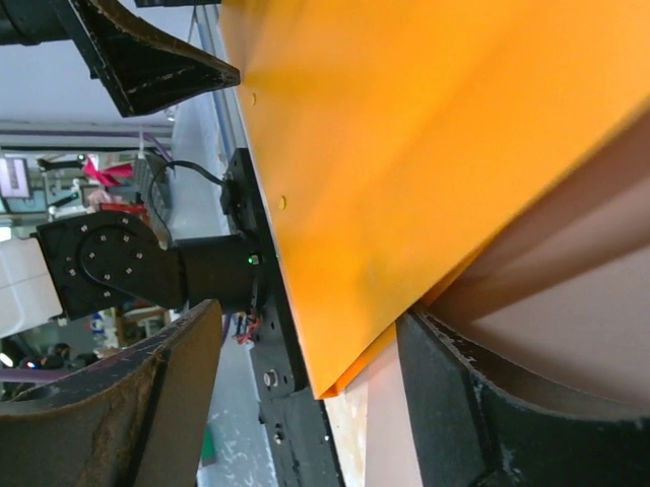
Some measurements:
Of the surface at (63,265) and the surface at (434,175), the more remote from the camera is the surface at (63,265).
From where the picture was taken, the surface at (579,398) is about 7.0 centimetres away.
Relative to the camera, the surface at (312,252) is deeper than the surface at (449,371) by 13.9 centimetres.
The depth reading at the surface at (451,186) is 13.3 centimetres.
